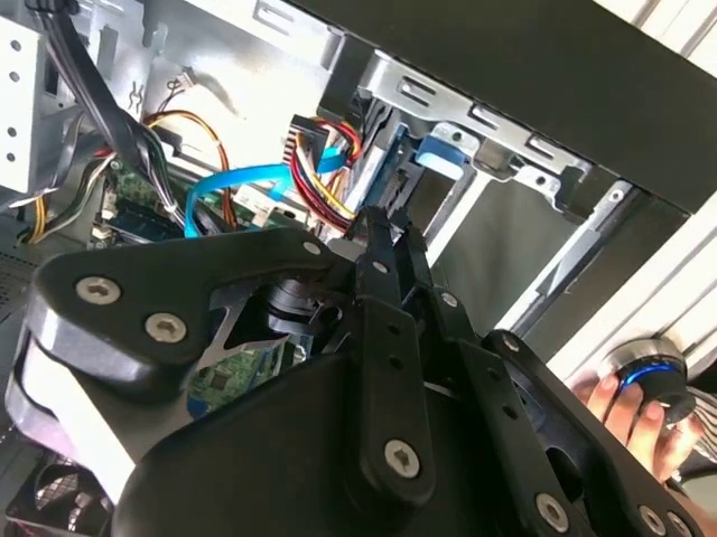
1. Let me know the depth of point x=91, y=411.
2.4 inches.
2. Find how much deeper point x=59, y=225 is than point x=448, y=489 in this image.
10.2 inches.
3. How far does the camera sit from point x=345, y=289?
4.5 inches.
